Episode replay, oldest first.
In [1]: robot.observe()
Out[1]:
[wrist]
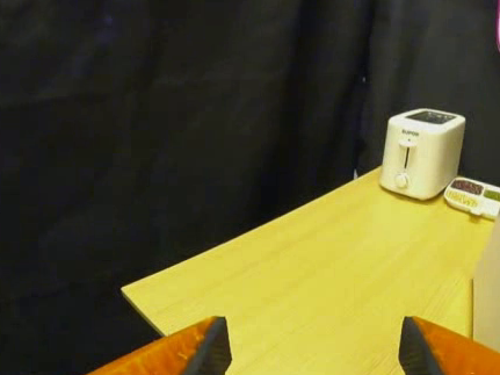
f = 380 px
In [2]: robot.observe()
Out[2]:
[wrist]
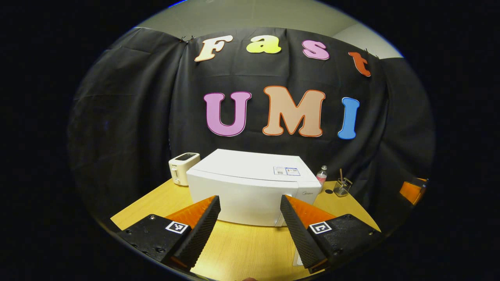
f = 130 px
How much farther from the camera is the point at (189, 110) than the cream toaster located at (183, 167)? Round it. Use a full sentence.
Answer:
Measured from the camera, the point at (189, 110) sits behind the cream toaster located at (183, 167) by 17 cm.
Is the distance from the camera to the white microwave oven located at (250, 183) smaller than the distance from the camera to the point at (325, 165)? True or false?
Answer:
true
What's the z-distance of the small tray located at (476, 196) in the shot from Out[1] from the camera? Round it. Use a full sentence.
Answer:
The small tray located at (476, 196) in the shot from Out[1] has a depth from the camera of 63 cm.
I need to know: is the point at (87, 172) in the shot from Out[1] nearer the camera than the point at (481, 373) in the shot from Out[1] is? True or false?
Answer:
false
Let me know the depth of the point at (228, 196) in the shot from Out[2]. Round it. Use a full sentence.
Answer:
The camera sees the point at (228, 196) in the shot from Out[2] at a depth of 32 cm.
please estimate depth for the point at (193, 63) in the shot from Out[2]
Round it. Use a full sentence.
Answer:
Relative to the camera, the point at (193, 63) in the shot from Out[2] sits at a depth of 69 cm.
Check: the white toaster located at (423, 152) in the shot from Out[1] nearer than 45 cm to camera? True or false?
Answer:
false
